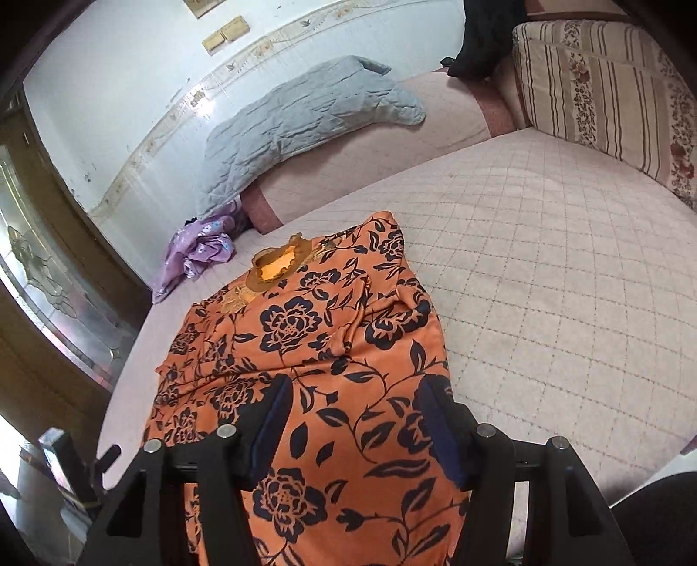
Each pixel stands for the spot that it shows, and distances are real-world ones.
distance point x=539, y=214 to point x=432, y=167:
31.5 cm
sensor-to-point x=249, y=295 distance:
45.2 cm
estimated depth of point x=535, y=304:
20.2 cm
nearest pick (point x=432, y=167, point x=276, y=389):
Point x=276, y=389
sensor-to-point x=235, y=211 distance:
69.6 cm
